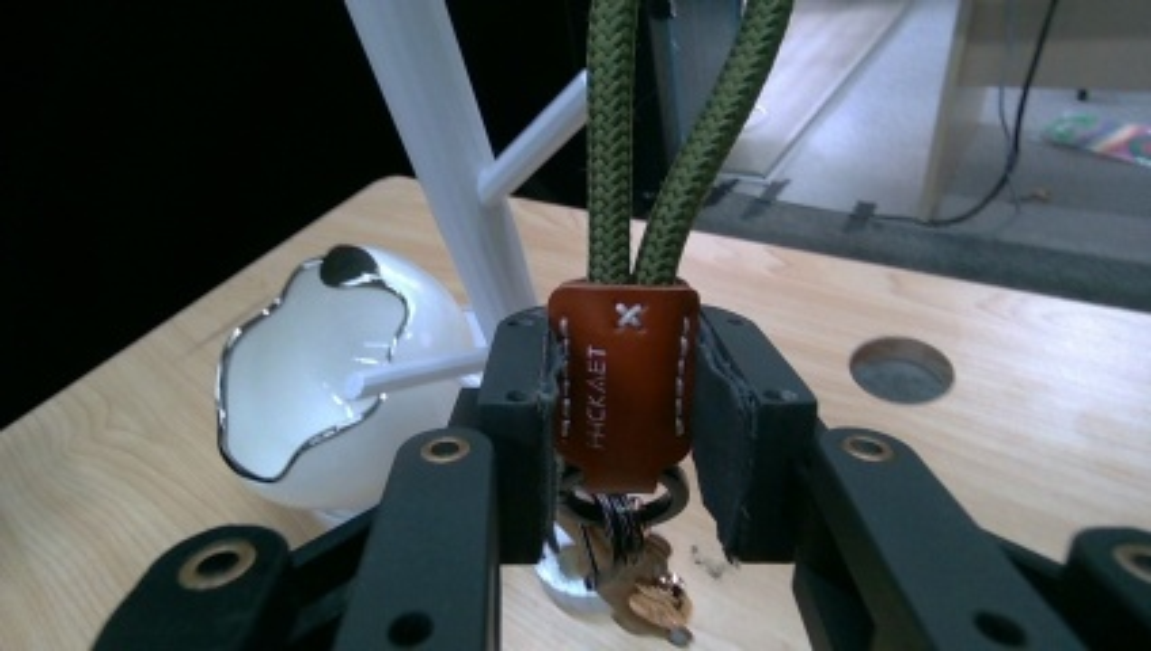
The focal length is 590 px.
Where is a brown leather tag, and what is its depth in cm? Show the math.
Pixel: (625, 326)
Endpoints: (624, 286), (624, 492)
Span in the image = 492 - 286 = 206 px
Actual span ≈ 3.4 cm
Distance = focal length · actual span / span in the image = 590 · 3.4 / 206 = 9.7 cm
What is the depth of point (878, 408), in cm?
29.6
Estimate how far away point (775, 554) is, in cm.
7.9
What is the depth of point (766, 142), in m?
1.85
